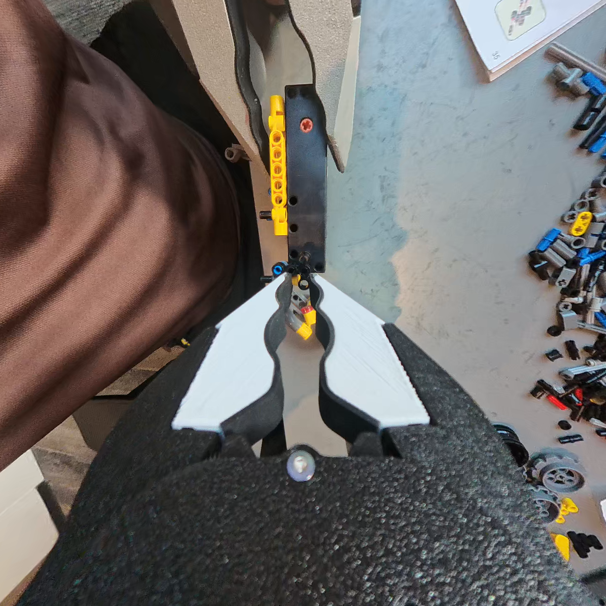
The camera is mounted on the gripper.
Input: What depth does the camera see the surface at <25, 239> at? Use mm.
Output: Roughly 172 millimetres.
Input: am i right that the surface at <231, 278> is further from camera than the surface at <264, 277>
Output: Yes.
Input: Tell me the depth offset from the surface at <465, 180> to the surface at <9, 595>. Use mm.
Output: 1597 millimetres more distance.
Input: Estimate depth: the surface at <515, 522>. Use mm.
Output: 47 millimetres from the camera.
